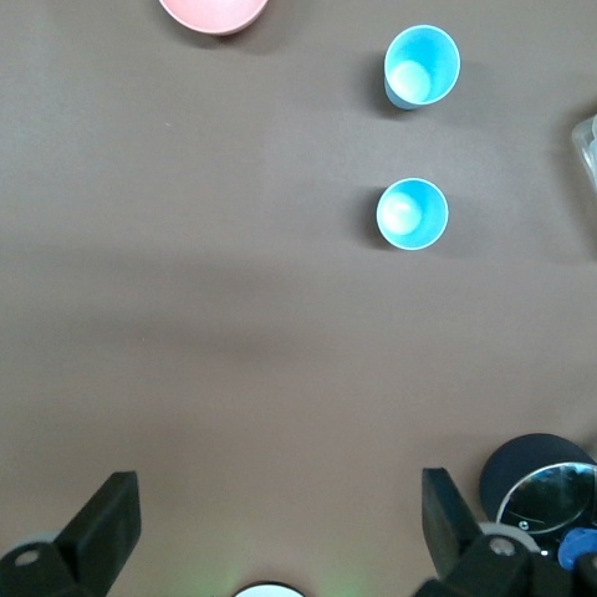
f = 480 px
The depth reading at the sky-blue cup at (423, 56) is 55 centimeters.
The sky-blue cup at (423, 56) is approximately 8 centimeters in width.
